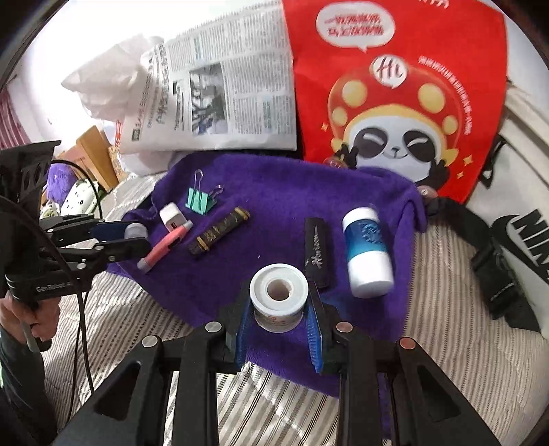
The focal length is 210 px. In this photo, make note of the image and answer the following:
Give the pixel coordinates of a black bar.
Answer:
(317, 252)

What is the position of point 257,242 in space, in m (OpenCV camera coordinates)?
(-0.023, 0.009, 0.219)

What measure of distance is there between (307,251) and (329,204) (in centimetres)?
7.3

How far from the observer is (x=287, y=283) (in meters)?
0.10

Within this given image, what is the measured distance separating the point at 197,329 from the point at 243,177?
0.782 ft

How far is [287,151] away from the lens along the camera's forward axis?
259mm

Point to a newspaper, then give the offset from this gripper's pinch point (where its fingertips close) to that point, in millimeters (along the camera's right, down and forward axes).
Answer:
(223, 93), offset (-73, -218, 93)

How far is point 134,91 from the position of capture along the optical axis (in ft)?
0.72

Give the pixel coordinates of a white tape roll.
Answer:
(277, 297)

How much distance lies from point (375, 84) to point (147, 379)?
0.25 meters

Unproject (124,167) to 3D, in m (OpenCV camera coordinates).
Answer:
(-0.358, -0.152, 0.373)

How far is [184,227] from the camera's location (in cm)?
23.7

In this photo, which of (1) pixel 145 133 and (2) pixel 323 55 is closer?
(2) pixel 323 55

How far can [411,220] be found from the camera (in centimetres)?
17.0

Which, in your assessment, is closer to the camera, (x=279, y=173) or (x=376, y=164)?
(x=376, y=164)

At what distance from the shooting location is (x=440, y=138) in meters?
0.15

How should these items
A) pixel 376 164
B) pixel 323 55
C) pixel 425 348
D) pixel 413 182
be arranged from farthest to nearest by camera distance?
1. pixel 376 164
2. pixel 413 182
3. pixel 323 55
4. pixel 425 348

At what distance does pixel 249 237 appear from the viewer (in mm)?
224

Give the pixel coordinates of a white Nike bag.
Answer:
(522, 213)

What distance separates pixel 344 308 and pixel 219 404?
0.13m

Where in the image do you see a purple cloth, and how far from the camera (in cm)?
(275, 192), 26.0 cm

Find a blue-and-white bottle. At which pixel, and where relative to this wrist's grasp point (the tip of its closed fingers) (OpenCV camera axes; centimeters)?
(365,252), offset (6.7, -2.2, 2.5)

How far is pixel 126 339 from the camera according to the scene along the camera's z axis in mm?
167
